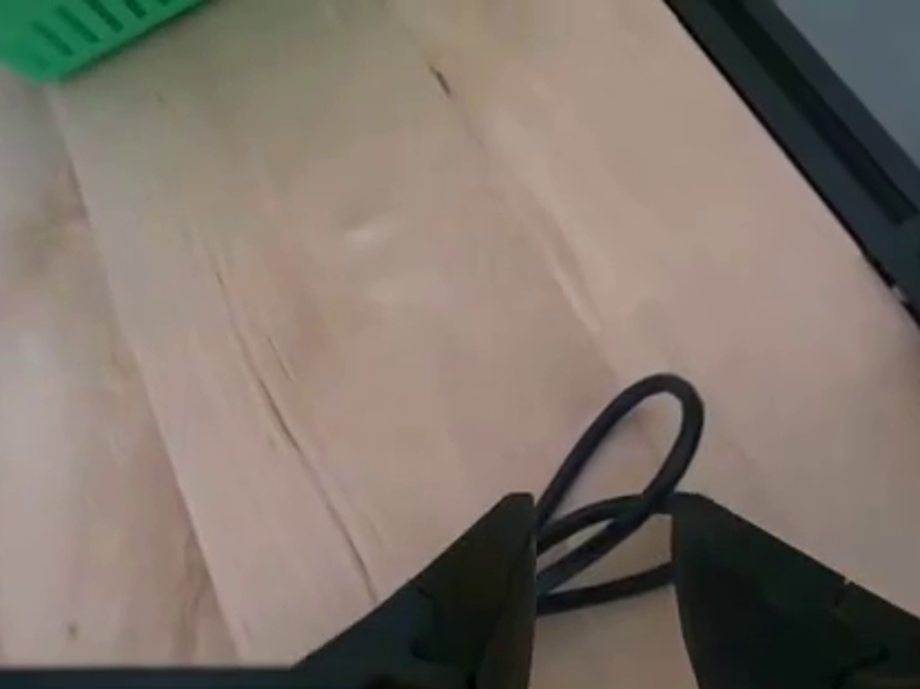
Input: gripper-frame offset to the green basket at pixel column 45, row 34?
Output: 0.133 m left; 0.082 m up; 0.099 m forward
